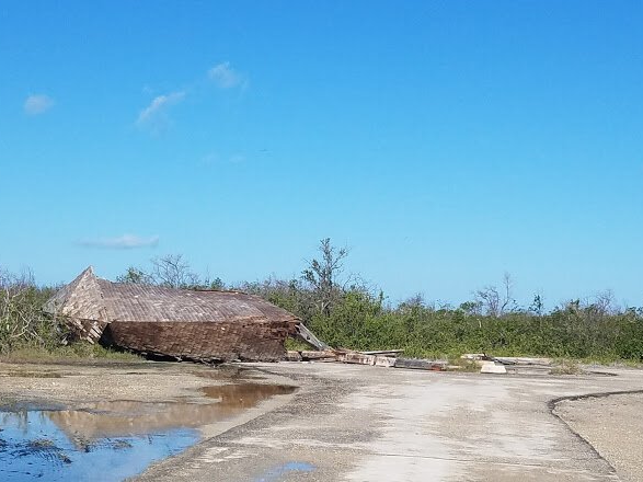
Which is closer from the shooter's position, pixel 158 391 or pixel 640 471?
pixel 640 471

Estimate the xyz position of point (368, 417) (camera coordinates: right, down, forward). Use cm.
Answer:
(76, 286, 1278)

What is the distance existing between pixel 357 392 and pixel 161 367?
723cm

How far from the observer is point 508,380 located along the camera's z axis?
21.3 m

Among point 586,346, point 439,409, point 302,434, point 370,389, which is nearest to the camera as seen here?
point 302,434

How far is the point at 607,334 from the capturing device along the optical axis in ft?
105

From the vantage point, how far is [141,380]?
17.5 meters

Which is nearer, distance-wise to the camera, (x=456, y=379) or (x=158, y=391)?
(x=158, y=391)

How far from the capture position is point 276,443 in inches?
396

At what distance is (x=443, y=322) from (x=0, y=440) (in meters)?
25.9

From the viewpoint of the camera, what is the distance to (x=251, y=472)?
8279 mm

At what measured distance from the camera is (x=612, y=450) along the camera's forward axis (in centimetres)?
1079

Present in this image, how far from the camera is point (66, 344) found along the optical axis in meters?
23.4

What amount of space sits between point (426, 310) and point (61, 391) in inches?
982

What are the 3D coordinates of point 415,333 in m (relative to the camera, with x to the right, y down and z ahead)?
(3.81, 3.74, 31.97)

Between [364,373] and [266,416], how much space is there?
10.0 metres

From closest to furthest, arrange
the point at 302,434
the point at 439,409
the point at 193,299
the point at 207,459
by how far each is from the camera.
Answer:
the point at 207,459 < the point at 302,434 < the point at 439,409 < the point at 193,299

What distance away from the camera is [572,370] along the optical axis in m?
24.9

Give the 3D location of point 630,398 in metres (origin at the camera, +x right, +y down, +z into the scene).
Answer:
(7.20, 3.66, 18.40)

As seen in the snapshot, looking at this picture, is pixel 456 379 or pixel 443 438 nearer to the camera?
pixel 443 438

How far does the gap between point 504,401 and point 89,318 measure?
1310 cm

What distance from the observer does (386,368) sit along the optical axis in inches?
961

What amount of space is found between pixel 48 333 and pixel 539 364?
17047 millimetres
